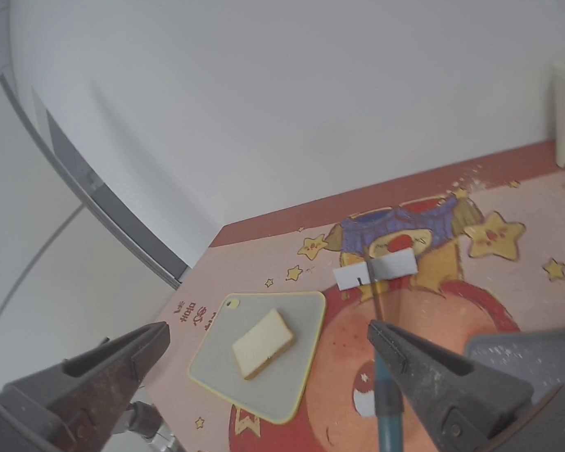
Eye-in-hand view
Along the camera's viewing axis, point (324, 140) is 43.7 cm out.
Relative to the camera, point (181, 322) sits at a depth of 49.6 cm.
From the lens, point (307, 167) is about 50.4 cm away.
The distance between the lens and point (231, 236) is 71.0 cm.
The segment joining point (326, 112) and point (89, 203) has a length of 70.5 cm.
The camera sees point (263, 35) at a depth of 31.5 cm.
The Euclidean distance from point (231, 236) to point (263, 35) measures 57.9 cm.
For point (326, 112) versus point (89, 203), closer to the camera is point (326, 112).
